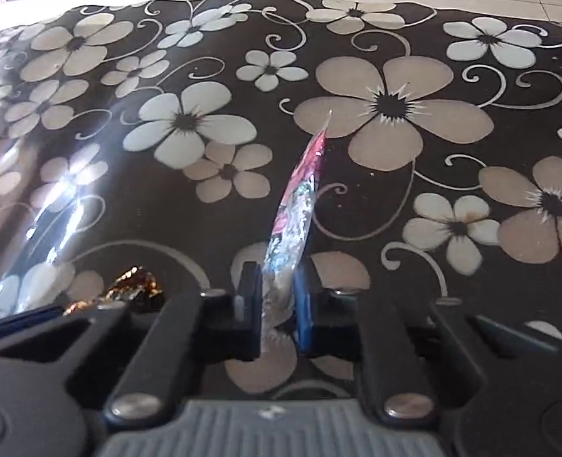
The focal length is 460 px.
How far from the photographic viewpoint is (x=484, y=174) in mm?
208

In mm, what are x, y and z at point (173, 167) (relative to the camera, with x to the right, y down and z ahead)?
(-53, -30, 226)

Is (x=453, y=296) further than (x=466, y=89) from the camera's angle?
No

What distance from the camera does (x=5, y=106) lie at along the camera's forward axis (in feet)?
0.992

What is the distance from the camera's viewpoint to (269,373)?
16.7 cm

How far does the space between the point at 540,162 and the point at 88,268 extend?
0.221 metres

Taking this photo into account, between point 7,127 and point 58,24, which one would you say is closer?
point 7,127

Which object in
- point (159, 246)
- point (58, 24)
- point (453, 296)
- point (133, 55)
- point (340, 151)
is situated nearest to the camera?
point (453, 296)

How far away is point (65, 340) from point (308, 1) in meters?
0.320

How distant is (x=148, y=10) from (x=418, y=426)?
388 millimetres

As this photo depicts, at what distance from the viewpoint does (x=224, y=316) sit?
0.096m

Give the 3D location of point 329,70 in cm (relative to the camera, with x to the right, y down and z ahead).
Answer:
(3.0, -9.4, 26.7)

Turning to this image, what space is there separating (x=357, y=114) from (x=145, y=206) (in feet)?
0.396

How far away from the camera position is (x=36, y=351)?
0.072 meters

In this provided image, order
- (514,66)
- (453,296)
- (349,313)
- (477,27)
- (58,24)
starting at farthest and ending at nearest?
(58,24) > (477,27) > (514,66) > (453,296) > (349,313)

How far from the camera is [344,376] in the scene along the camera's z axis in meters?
0.163

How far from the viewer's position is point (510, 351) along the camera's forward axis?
0.074 m

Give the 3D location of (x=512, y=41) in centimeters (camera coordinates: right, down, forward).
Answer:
(15.8, -12.1, 26.7)

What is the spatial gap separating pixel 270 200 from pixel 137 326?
0.129 meters

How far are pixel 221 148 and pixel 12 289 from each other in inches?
5.04

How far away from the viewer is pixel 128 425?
0.056m

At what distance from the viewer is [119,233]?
0.204 meters

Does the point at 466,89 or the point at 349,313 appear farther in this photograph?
the point at 466,89
